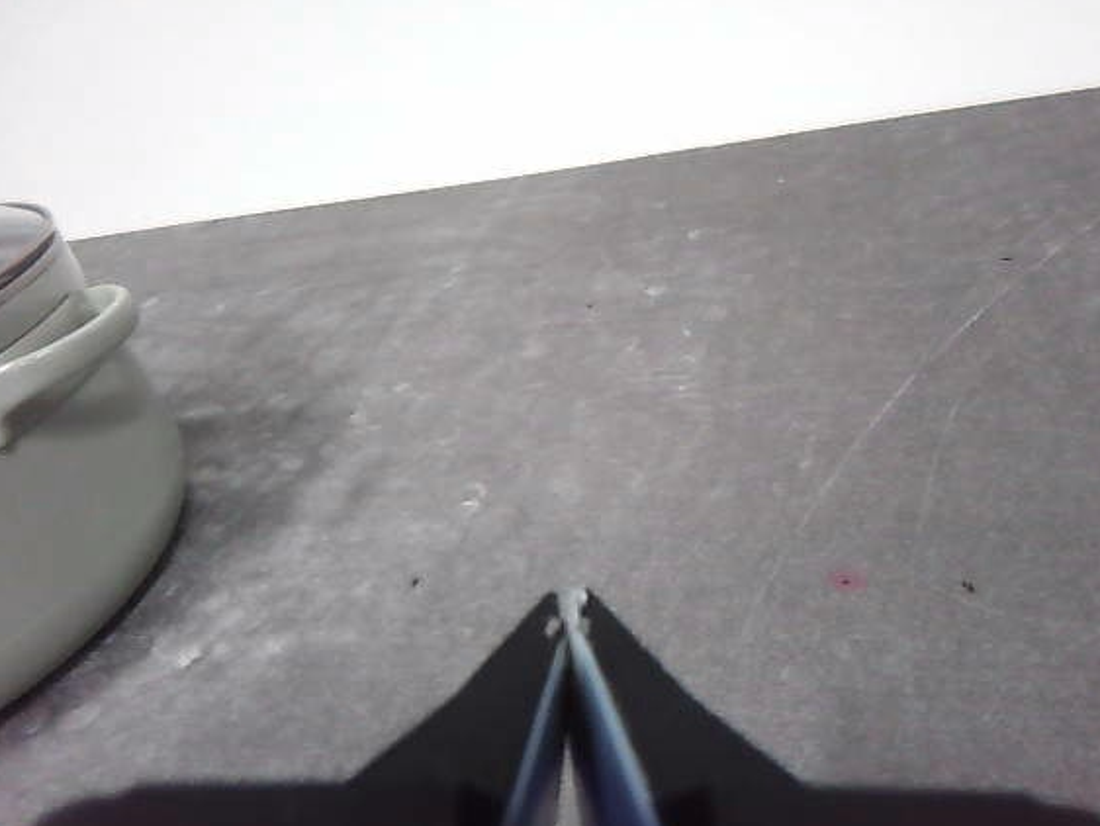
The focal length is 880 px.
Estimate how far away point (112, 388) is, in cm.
33.5
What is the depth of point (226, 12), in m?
0.754
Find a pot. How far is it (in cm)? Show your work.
Location: (55, 441)
Endpoints: (55, 229), (55, 664)
Span in the image = 664 − 229 = 435 px
Real span ≈ 16.3 cm
Distance from the camera = focal length × real span ÷ span in the image = 880 × 16.3 ÷ 435 = 33.0 cm
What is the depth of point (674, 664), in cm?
28.1
